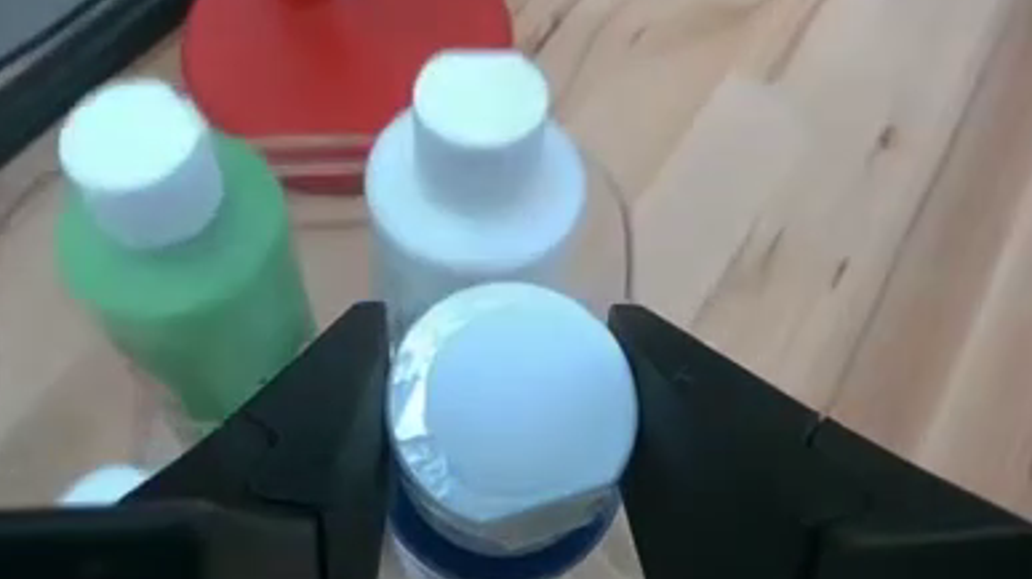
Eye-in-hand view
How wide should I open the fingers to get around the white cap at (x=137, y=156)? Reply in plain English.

0.026 m or so.

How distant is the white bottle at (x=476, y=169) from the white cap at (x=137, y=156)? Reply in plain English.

approx 0.064 m

